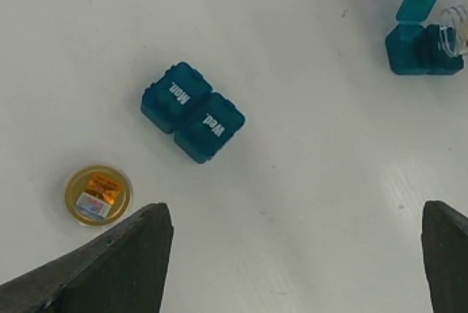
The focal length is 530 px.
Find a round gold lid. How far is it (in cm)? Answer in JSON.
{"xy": [99, 189], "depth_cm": 30.3}
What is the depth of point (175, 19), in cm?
36.9
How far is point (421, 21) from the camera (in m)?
0.418
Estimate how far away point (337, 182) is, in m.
0.376
